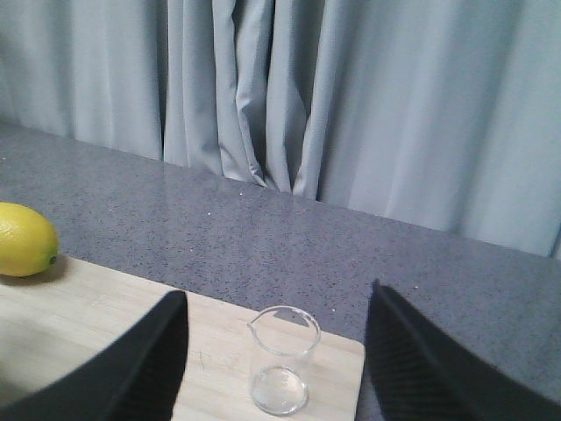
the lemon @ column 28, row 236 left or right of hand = Left.
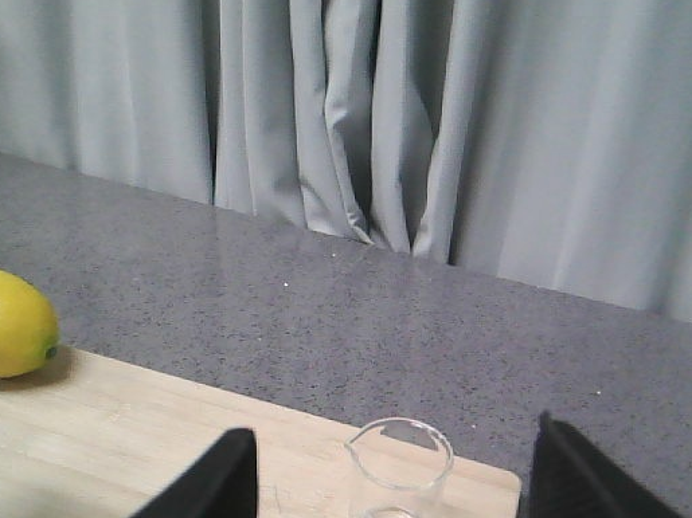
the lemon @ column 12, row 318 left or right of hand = Left.
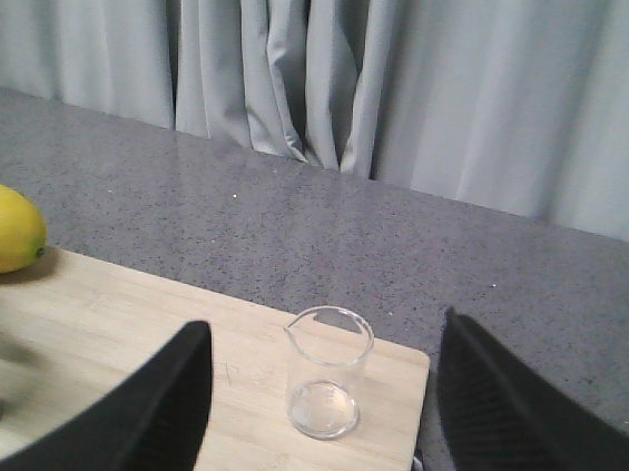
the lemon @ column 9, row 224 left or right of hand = Left.
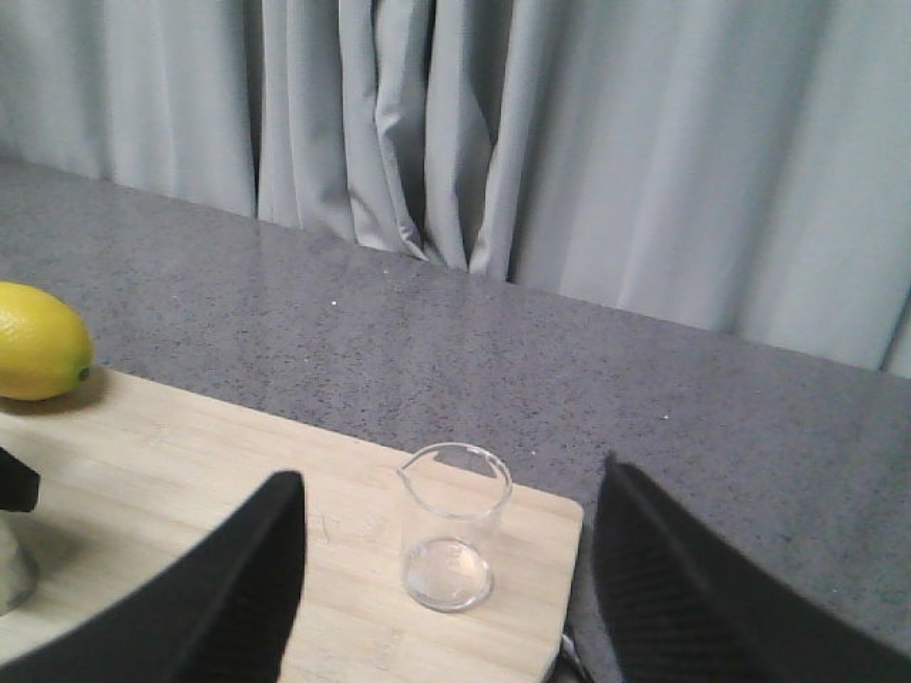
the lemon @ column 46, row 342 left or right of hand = Left.
